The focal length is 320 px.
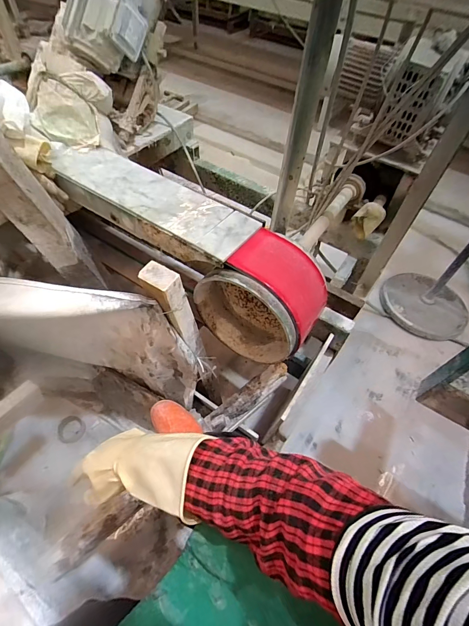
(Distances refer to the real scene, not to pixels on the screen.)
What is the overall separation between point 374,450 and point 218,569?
1.010m

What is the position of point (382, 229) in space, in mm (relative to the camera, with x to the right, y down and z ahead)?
(505, -285, 1092)

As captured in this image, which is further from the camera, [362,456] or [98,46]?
[362,456]

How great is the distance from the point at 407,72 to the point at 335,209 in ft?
1.246

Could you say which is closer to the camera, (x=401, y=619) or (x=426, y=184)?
(x=401, y=619)

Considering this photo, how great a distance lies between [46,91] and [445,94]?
1.045 meters

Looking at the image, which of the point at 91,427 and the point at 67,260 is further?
the point at 91,427

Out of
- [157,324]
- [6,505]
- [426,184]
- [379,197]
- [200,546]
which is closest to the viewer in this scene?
[200,546]

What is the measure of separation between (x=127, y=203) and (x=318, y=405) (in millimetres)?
982

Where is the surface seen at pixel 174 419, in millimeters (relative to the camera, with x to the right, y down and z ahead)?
(-150, 264, 800)

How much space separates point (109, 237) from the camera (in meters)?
1.072

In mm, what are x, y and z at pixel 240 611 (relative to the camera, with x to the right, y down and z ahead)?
(7, 340, 365)

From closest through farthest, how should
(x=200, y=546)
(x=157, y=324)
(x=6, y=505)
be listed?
(x=200, y=546) → (x=157, y=324) → (x=6, y=505)

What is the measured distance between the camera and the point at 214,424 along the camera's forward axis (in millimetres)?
851

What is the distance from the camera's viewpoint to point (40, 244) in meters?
0.814

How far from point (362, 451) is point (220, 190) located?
119.7cm

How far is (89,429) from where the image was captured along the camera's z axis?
117.4 cm

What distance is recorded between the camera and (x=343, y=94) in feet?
3.517

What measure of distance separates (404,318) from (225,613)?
1453mm

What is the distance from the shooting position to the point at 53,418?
1.152m

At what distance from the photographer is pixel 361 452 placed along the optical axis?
1195 millimetres

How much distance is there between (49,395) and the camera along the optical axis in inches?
46.23

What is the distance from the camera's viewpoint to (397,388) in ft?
4.436
